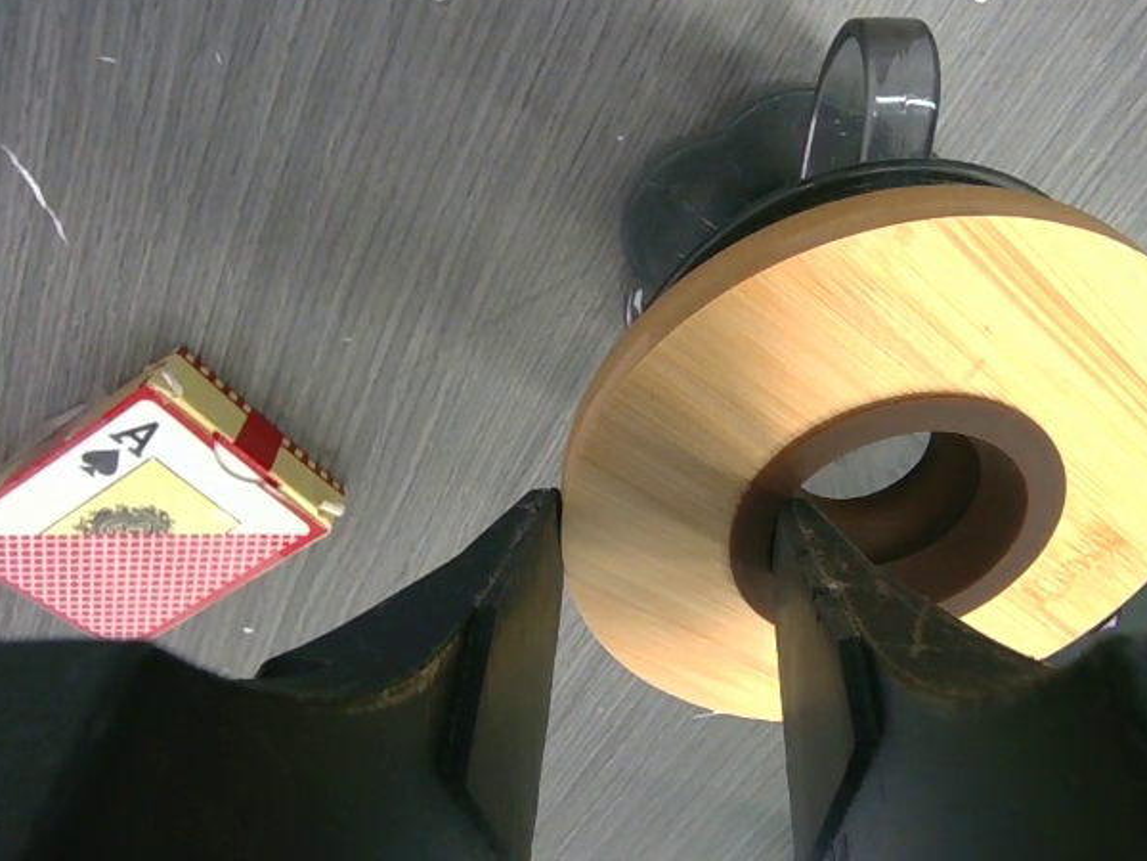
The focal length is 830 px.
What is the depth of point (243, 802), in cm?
4.3
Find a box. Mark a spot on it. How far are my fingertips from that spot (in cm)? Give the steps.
Where the fingertips would meet: pixel (662, 506), depth ~ 14.9 cm
Box: pixel (167, 496), depth ~ 23.4 cm
Ahead = object depth - fingertip depth = 23.4 - 14.9 = 8.5 cm
Right of the fingertips ~ -14.3 cm
Down from the fingertips ~ 0.8 cm
Total distance = sqrt(ahead**2 + right**2 + down**2) = sqrt(8.5**2 + (-14.3)**2 + 0.8**2) = 16.7 cm
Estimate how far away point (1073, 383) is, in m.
0.132
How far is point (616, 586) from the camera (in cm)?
14.9
